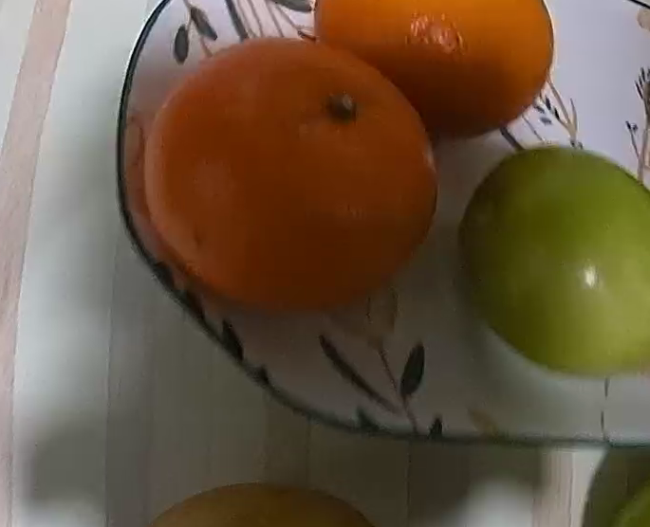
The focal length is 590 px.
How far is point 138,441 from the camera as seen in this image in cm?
14.0

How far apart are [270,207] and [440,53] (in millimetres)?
61

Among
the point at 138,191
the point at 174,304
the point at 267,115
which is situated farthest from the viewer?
the point at 174,304

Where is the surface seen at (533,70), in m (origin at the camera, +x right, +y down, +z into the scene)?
(0.054, -0.053, 0.140)

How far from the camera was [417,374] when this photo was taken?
5.48 inches

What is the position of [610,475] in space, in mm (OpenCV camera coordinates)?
(90, 59, 156)

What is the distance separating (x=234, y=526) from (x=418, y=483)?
6.8cm

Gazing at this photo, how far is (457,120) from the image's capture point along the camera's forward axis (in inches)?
5.64

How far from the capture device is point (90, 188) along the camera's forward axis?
0.159m

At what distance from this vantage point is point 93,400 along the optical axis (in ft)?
0.464

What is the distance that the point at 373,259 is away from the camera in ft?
0.377

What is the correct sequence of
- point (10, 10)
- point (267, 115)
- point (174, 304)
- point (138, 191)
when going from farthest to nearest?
point (10, 10) → point (174, 304) → point (138, 191) → point (267, 115)

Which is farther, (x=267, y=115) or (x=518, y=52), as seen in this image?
(x=518, y=52)

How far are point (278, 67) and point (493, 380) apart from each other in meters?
0.091

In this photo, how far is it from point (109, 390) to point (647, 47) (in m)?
0.222

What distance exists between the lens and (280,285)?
11.1 centimetres

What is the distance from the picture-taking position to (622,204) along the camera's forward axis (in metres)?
0.115

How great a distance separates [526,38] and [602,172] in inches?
1.61

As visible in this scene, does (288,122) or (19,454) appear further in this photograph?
(19,454)

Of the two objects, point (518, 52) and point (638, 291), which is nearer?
point (638, 291)

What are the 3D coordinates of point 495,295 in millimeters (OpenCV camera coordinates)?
(37, 6, 124)

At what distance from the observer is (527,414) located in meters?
0.134
